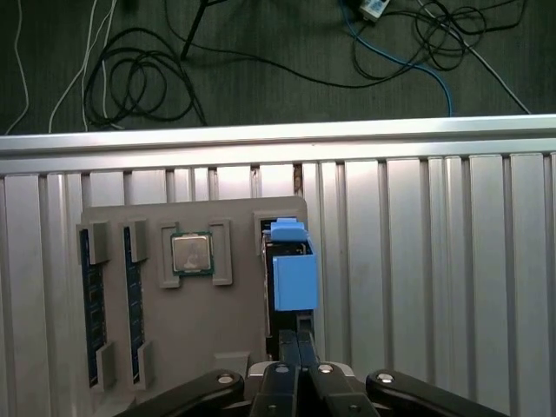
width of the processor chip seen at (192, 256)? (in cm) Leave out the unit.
3.4
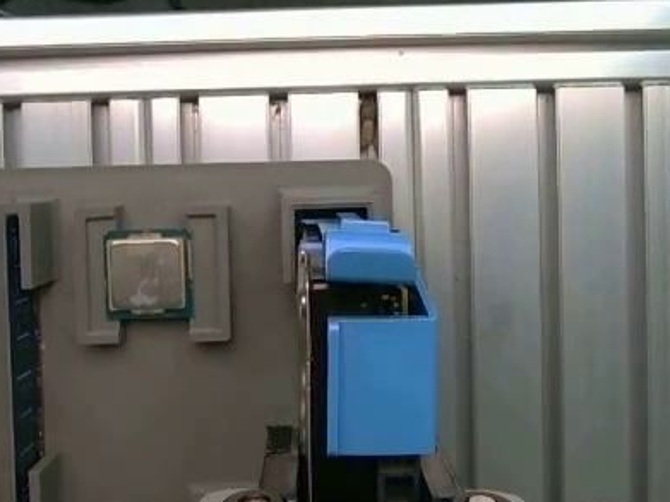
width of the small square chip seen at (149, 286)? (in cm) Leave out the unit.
3.5
